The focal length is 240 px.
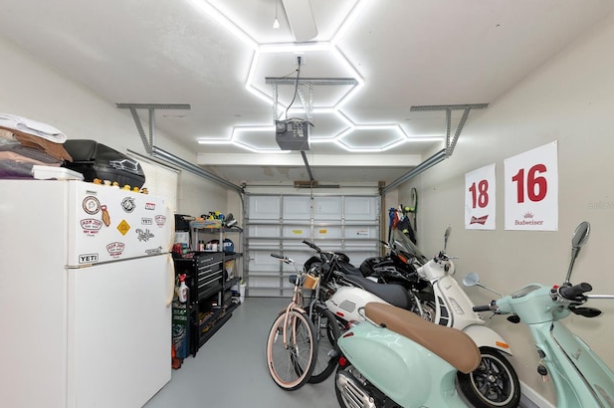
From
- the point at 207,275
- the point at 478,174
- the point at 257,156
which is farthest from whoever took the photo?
the point at 257,156

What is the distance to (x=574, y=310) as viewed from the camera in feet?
3.69

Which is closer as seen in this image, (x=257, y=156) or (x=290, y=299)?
(x=257, y=156)

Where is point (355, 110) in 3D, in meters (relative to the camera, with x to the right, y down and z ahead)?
(0.51, -0.98, 2.58)

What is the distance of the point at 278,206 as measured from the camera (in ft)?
17.8

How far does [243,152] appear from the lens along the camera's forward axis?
4.10 m

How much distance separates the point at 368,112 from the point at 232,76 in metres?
1.43

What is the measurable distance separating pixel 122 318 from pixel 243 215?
3750 mm

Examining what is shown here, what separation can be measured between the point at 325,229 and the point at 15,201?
14.9 feet

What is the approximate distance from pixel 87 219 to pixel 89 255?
0.22 m

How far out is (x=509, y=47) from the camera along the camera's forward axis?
1.60 m

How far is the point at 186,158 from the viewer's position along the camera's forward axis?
380 centimetres

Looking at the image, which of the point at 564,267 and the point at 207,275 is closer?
the point at 564,267

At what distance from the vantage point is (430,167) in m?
3.41

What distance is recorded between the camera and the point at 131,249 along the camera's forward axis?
1.79m

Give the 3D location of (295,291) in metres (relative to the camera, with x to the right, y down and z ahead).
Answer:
(-0.11, 0.83, 2.33)

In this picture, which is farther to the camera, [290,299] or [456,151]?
[290,299]

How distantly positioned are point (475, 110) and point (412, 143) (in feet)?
3.46

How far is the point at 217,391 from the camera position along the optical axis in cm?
210

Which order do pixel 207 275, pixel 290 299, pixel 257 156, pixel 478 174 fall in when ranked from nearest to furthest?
pixel 478 174
pixel 207 275
pixel 257 156
pixel 290 299

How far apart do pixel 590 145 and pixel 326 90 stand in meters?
1.80

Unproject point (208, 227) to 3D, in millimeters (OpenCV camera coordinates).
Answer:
(-1490, 354, 3691)

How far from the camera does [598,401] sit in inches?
41.6
